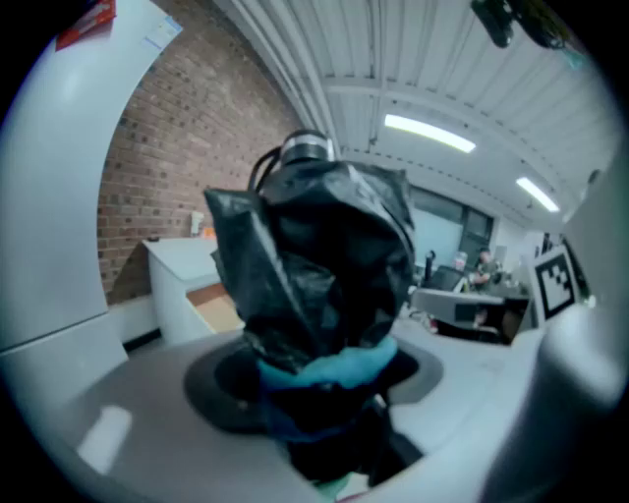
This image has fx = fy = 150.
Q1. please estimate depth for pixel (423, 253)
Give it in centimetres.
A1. Roughly 298.7 cm

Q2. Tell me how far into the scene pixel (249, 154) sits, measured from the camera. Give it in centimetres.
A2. Roughly 119.1 cm

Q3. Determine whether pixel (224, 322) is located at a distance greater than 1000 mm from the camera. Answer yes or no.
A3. No

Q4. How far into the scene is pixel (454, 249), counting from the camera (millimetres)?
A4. Roughly 2676 mm

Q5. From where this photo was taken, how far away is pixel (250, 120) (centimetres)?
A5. Roughly 102.2 cm

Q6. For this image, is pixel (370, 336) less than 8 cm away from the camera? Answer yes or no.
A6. Yes

